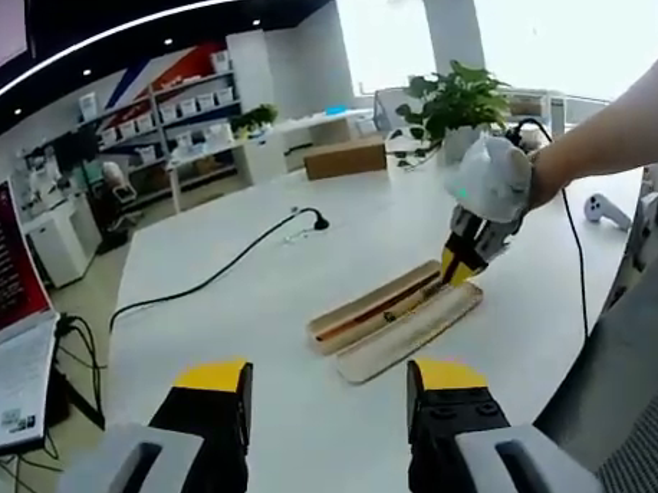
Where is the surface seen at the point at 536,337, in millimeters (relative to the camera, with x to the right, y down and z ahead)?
(269, 125, 317)

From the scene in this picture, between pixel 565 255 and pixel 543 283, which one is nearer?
pixel 543 283

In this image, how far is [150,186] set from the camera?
4.925m

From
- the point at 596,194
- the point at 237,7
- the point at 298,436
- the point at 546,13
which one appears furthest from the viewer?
the point at 237,7

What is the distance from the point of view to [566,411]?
0.214 m

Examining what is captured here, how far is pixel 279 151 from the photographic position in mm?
3054

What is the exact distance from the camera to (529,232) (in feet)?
1.711

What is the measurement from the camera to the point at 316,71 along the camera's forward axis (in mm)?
5009

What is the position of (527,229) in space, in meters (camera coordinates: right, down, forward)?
(0.413, -0.029, 0.533)

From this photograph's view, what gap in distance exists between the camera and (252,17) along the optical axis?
173.27 inches

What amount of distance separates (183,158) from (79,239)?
188.1 centimetres

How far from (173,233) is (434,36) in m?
3.166

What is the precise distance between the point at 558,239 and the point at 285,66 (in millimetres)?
6142

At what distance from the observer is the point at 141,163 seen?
4.755 m

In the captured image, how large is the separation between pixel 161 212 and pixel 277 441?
4.672 m

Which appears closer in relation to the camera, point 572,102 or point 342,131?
point 572,102

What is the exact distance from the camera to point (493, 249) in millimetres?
306

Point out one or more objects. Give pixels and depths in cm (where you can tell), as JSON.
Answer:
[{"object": "black cable", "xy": [221, 270]}, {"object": "plant", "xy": [459, 107], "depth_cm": 88.4}, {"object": "cardboard box", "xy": [351, 157], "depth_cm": 105.5}, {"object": "chopsticks", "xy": [372, 311], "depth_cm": 42.5}, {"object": "case", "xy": [410, 329], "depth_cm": 39.5}]
